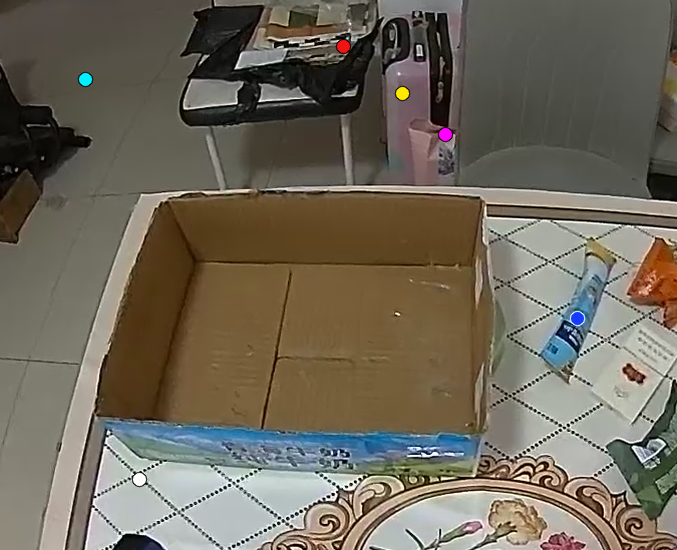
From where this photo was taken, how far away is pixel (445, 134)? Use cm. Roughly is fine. 132 cm
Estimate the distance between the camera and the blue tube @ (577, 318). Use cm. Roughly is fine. 61 cm
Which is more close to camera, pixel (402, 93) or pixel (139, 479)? pixel (139, 479)
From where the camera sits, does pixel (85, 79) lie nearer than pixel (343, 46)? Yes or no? no
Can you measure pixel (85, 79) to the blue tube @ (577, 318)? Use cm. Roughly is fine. 239 cm
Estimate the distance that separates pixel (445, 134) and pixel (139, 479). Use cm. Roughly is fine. 100 cm
